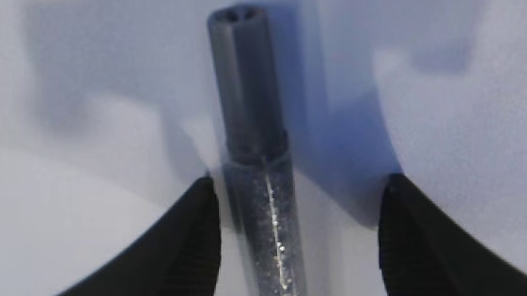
The glitter glue pen seen at (258, 206) sits 16 mm from the gripper's fingertips.
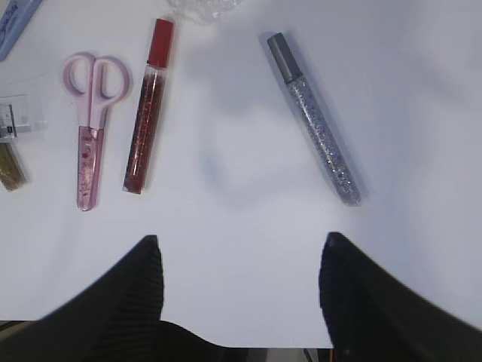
The pink scissors seen at (91, 128) sits 210 mm from the gripper's fingertips.
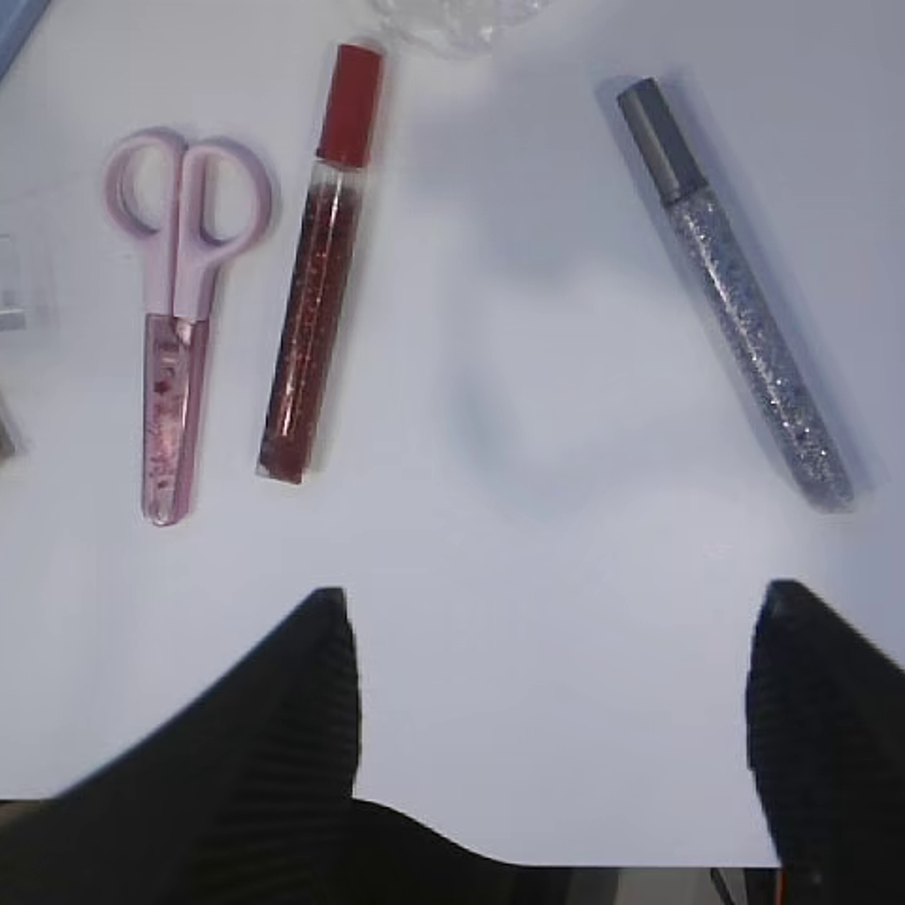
The silver glue pen seen at (740, 315) sits 151 mm from the gripper's fingertips.
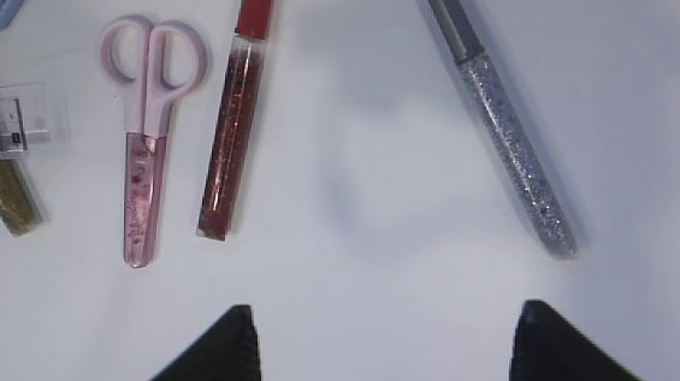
The pink scissors seen at (146, 134) sits 210 mm from the gripper's fingertips.
